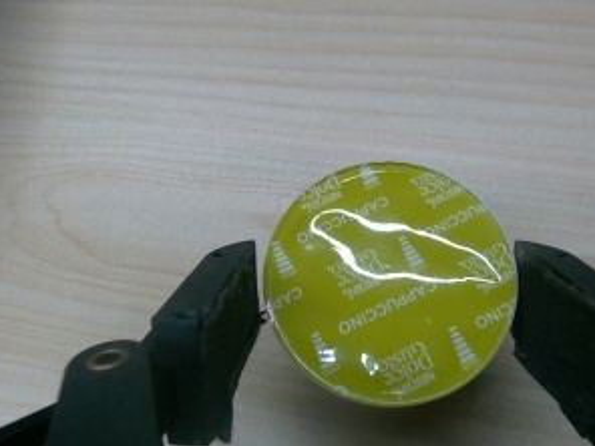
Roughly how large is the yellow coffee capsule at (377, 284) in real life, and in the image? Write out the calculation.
Physical span: about 4.6 cm
Opposite edges: (264, 284), (515, 284)
Span in pixels = 515 - 264 = 251 px
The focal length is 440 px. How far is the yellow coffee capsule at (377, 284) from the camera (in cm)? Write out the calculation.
Depth = focal length * physical span / span in pixels = 440 * 4.6 / 251 = 8.1 cm
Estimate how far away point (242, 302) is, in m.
0.08
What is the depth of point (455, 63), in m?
0.15
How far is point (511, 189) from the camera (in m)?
0.13
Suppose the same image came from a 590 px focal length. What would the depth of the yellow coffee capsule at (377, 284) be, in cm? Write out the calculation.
Depth = focal length * physical span / span in pixels = 590 * 4.6 / 251 = 10.8 cm
